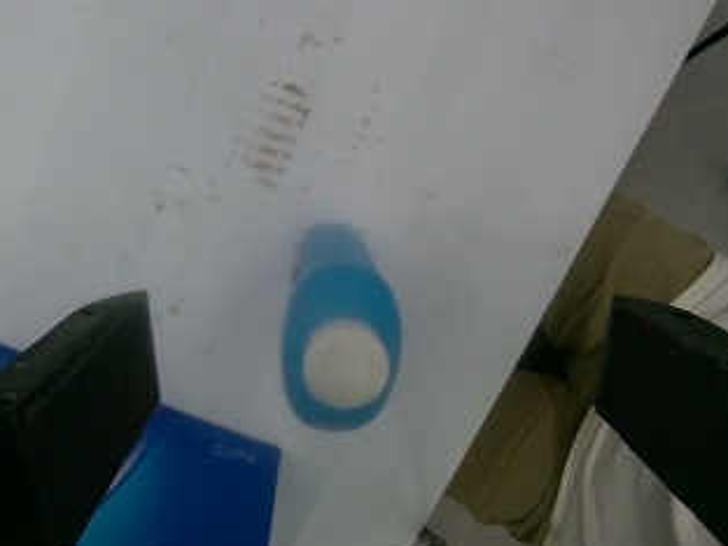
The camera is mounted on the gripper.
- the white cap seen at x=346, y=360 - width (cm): 3.1
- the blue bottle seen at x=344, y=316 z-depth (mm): 199
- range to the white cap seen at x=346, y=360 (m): 0.182
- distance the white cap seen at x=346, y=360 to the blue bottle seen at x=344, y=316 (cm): 2.2
